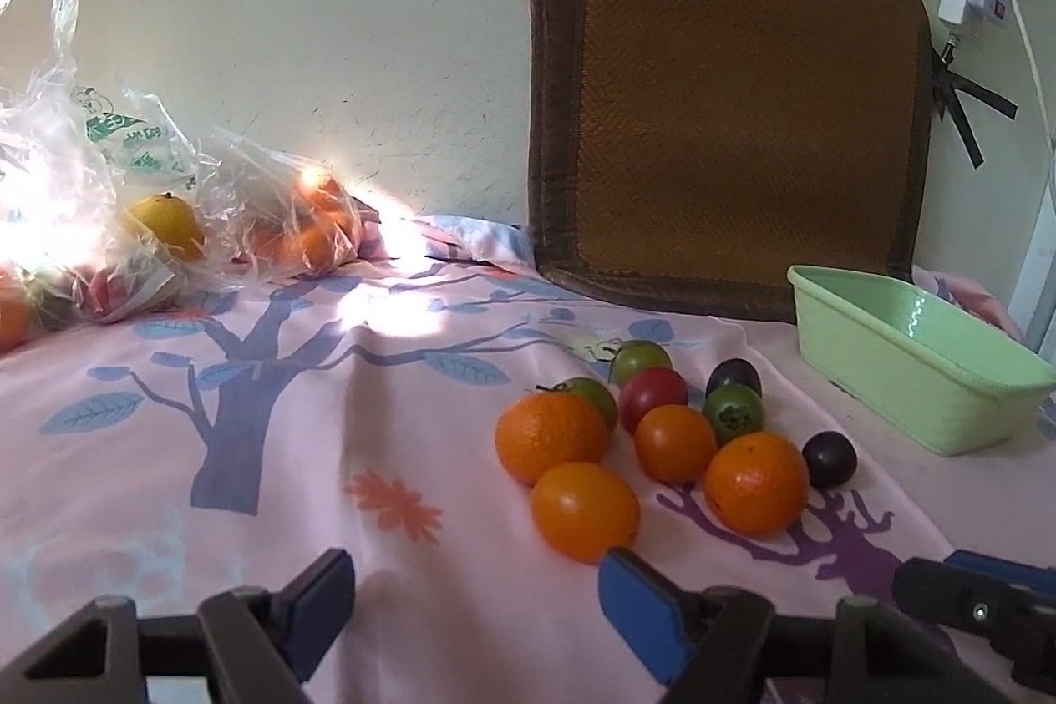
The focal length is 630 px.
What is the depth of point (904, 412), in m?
0.278
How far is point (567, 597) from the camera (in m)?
0.172
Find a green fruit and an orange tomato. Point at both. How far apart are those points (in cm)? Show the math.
Green fruit: pixel (635, 357), depth ≈ 26.8 cm
Orange tomato: pixel (584, 511), depth ≈ 17.6 cm
Gap across the image ≈ 6.5 cm
Depth gap = 26.8 - 17.6 = 9.2 cm
Total distance = √(gap across the image² + depth gap²) = √(6.5² + 9.2²) = 11.3 cm
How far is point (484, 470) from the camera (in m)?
0.218
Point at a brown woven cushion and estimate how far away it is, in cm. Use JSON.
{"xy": [732, 78], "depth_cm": 39.3}
